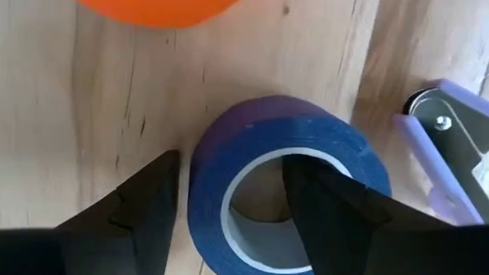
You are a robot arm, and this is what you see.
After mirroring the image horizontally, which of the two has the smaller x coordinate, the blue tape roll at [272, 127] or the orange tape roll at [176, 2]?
the blue tape roll
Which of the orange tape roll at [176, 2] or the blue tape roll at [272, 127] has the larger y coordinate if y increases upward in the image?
the orange tape roll
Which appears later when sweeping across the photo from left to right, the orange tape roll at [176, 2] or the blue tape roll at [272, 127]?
the blue tape roll
